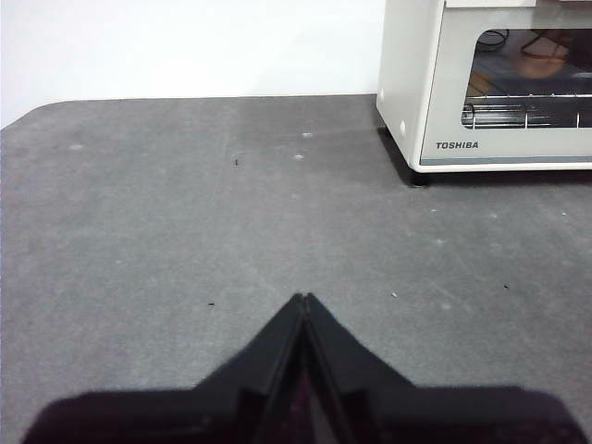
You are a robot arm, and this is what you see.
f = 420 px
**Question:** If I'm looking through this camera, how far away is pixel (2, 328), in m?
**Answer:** 0.280 m

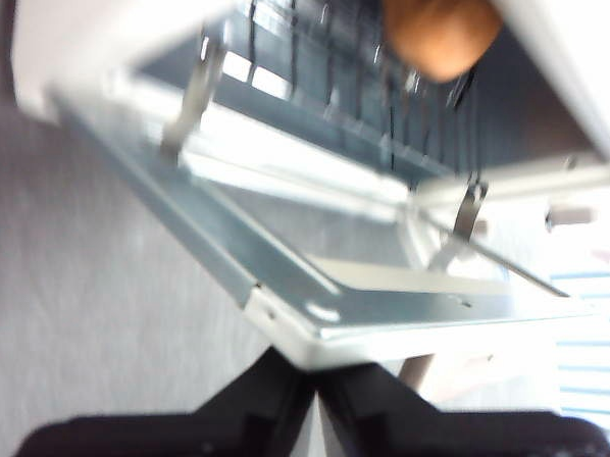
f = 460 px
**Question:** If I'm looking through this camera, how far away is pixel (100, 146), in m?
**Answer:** 0.149 m

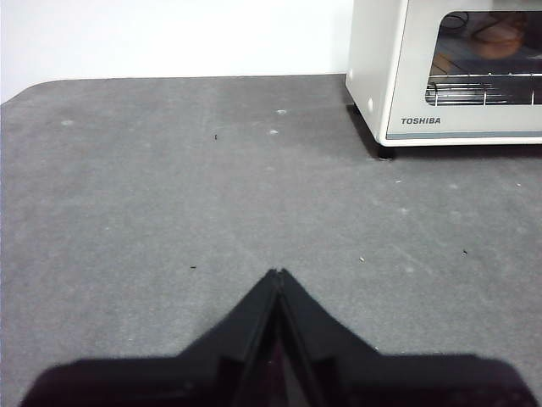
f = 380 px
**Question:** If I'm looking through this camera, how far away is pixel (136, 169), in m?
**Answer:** 0.424 m

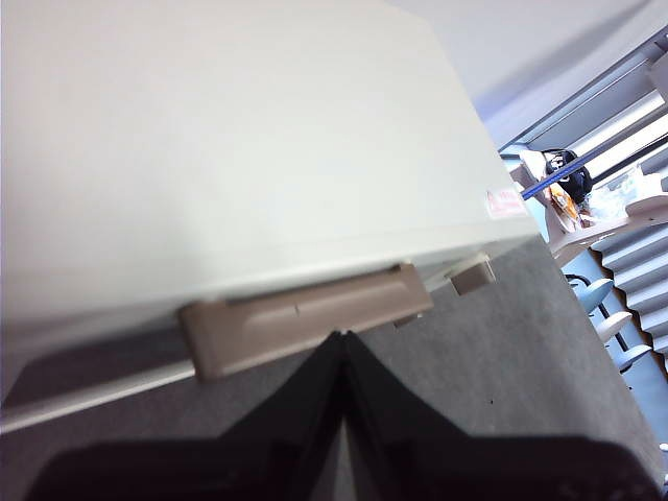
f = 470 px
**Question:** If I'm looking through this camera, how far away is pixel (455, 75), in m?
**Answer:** 0.380 m

